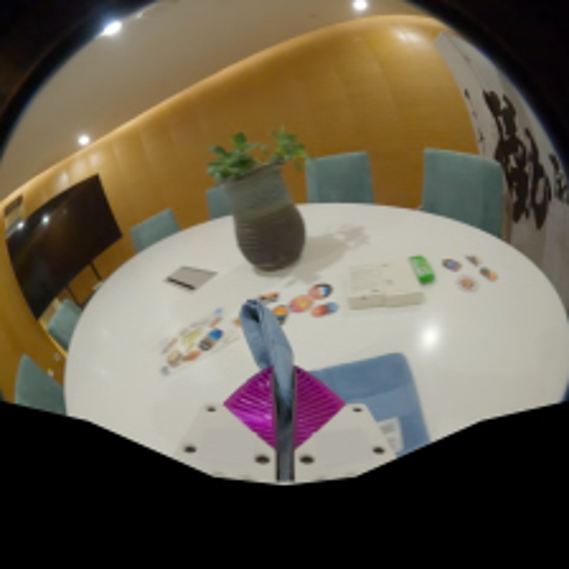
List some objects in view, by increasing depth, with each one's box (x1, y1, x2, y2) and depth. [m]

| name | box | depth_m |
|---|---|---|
| blue fabric pouch | [310, 353, 429, 455] | 0.254 |
| round sticker | [457, 274, 478, 292] | 0.364 |
| white box | [348, 262, 424, 310] | 0.409 |
| green pack | [409, 257, 434, 284] | 0.418 |
| green plant | [208, 127, 310, 183] | 0.473 |
| round sticker | [290, 295, 312, 312] | 0.489 |
| sticker sheet | [160, 307, 241, 376] | 0.500 |
| round sticker | [307, 284, 333, 300] | 0.506 |
| dark ceramic vase | [221, 165, 305, 272] | 0.552 |
| gray notebook | [165, 267, 216, 290] | 0.804 |
| teal chair | [305, 152, 376, 203] | 1.289 |
| teal chair | [206, 188, 231, 218] | 1.765 |
| teal chair | [130, 208, 180, 251] | 1.793 |

